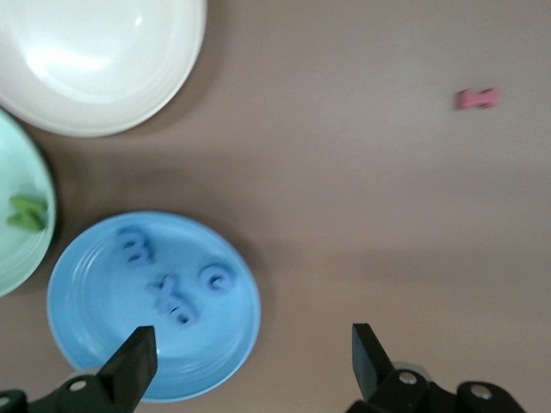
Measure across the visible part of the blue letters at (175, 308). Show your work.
Physical span ≈ 5.2 cm
Edge pixels: (160, 282), (185, 326)
Span in the image = sqrt((185 - 160)^2 + (326 - 282)^2) = 51 px
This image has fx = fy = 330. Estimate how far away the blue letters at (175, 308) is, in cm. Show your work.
Distance from the camera = focal length * physical span / span in the image = 330 * 5.2 / 51 = 33.6 cm
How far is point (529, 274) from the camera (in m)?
0.347
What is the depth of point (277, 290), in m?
0.343
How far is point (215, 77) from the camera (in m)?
0.292
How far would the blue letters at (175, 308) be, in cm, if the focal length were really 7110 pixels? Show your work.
Distance from the camera = focal length * physical span / span in the image = 7110 * 5.2 / 51 = 724.9 cm
